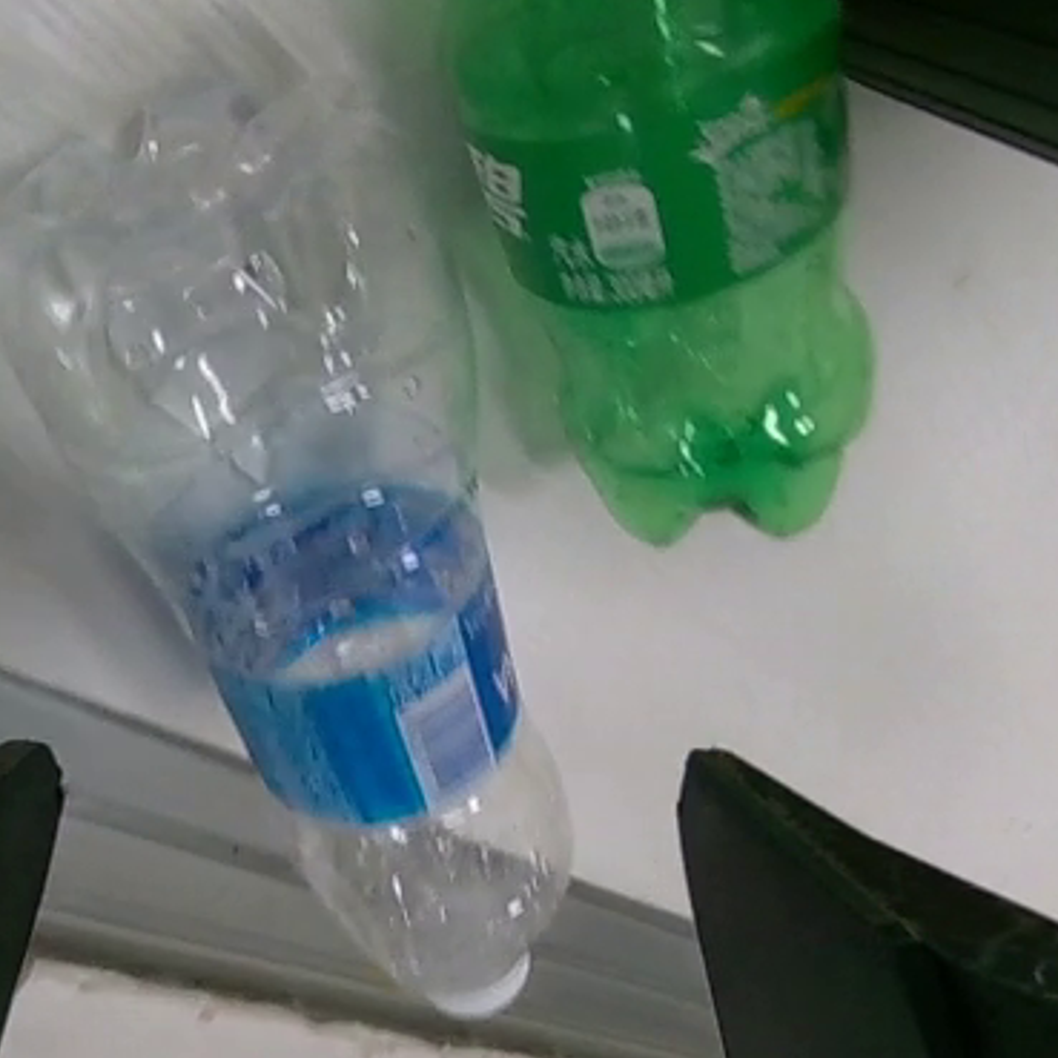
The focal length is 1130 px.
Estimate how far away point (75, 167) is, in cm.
17.8
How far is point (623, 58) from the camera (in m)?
0.16
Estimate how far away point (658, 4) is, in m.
0.15
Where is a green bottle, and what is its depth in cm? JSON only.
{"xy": [649, 90], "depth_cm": 15.6}
